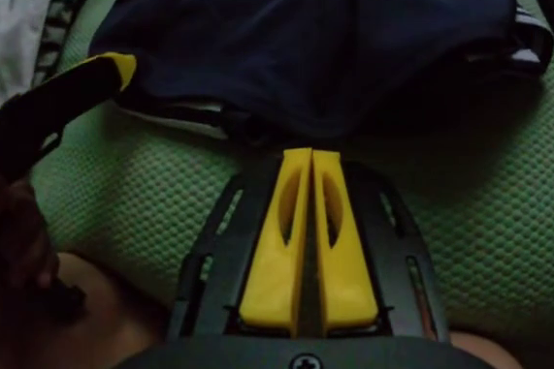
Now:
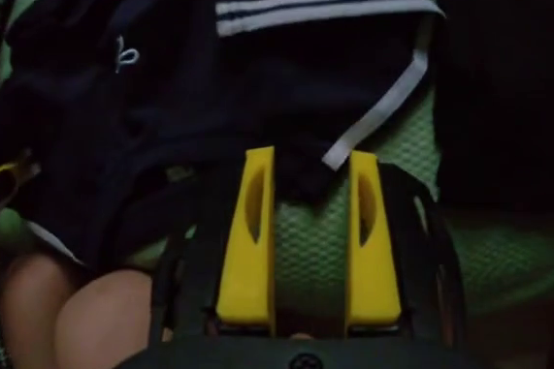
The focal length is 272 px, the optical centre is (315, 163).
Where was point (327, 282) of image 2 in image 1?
[505, 303]
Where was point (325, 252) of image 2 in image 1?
[510, 265]
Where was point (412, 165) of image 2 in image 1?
out of view
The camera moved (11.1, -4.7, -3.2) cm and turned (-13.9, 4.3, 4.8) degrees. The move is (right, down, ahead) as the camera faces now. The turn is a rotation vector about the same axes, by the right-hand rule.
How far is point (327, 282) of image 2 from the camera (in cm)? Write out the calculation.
Match in image 1: (505, 303)
Lens distortion: too large to triangulate
Estimated depth ≈ 19.9 cm
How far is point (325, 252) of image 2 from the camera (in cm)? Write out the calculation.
Match in image 1: (510, 265)
Lens distortion: too large to triangulate
Estimated depth ≈ 19.5 cm
